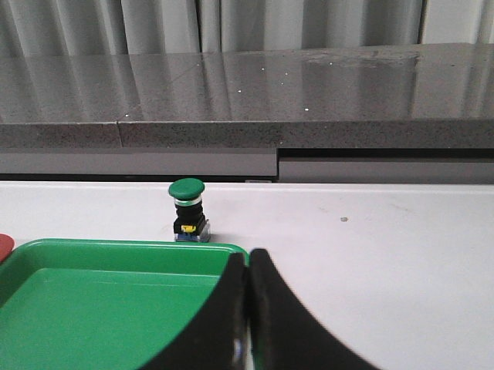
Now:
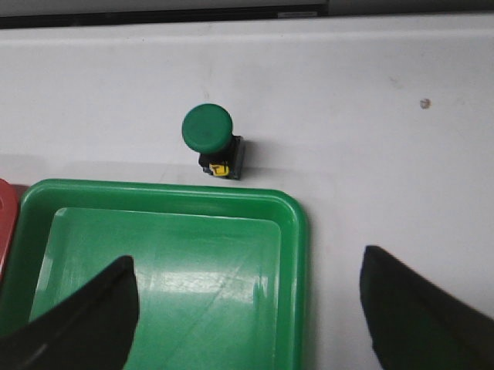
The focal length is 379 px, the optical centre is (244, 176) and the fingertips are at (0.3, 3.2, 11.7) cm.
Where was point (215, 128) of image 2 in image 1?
[192, 187]
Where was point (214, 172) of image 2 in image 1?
[184, 229]
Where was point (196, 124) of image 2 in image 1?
[179, 184]
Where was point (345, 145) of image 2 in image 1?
[286, 237]
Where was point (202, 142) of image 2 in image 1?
[181, 191]
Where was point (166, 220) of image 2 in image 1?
[133, 276]
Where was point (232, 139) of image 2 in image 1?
[202, 214]
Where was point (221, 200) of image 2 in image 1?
[183, 252]
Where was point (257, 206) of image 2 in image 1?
[212, 257]
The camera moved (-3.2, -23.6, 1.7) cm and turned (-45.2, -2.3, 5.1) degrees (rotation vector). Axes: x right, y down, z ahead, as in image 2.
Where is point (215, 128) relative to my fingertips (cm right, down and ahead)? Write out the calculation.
Match in image 1: (192, 187)
Lens distortion: small
Without the rotation = (192, 187) rotated by (45.2, 2.3, -5.1) degrees = (176, -175)
Shift in y = -175 - 128 = -303 px
Pixels from centre = -175 - 176 = -351 px
Depth = (focal length × move down - pixels from centre × move ahead) / shift = (379 × (-23.6) - (-351) × 1.7) / (-303) = (-8944.4 - (-596.7)) / (-303) = -8347.7 / (-303) = 27.6 cm
Right of the camera = (x - centre x) × depth / focal length = (215 - 244) × 27.6 / 379 = -2.1 cm
Down from the camera = (y - centre y) × depth / focal length = (128 - 176) × 27.6 / 379 = -3.5 cm
From the fingertips = (right, down, depth) - fingertips = (-2.1, -3.5, 27.6) - (0.3, 3.2, 11.7) = (-2.4, -6.7, 15.9) cm
Would closing now pinch that exact spot? no
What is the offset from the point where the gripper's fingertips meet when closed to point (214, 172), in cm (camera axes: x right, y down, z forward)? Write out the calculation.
Match in image 1: (184, 229)
Lens distortion: small
Without the rotation = (184, 229) rotated by (45.2, 2.3, -5.1) degrees = (178, -104)
Shift in y = -104 - 172 = -276 px
Pixels from centre = -104 - 176 = -280 px
Depth = (focal length × move down - pixels from centre × move ahead) / shift = (379 × (-23.6) - (-280) × 1.7) / (-276) = (-8944.4 - (-476)) / (-276) = -8468.4 / (-276) = 30.7 cm
Right of the camera = (x - centre x) × depth / focal length = (214 - 244) × 30.7 / 379 = -2.4 cm
Down from the camera = (y - centre y) × depth / focal length = (172 - 176) × 30.7 / 379 = -0.3 cm
From the fingertips = (right, down, depth) - fingertips = (-2.4, -0.3, 30.7) - (0.3, 3.2, 11.7) = (-2.7, -3.5, 19.0) cm
Would closing now pinch that exact spot? no
